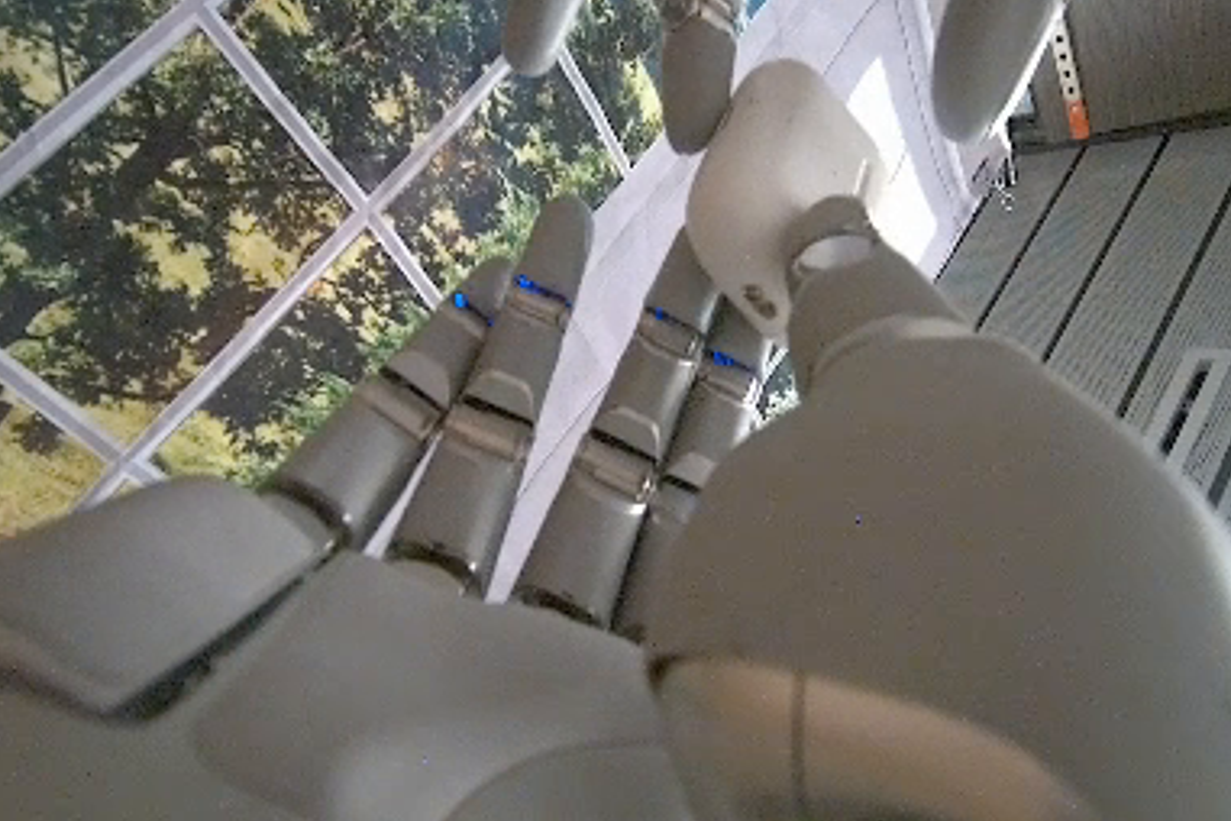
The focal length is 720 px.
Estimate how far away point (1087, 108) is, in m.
1.939
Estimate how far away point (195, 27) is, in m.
0.391
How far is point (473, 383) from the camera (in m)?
0.137
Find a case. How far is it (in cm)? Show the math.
Position in the image: (773, 159)
Edges: (712, 278), (839, 98)
Apparent span = sqrt((839 - 712)^2 + (278 - 98)^2) = 220 px
Physical span ≈ 4.2 cm
Distance = focal length * physical span / apparent span = 720 * 4.2 / 220 = 13.7 cm
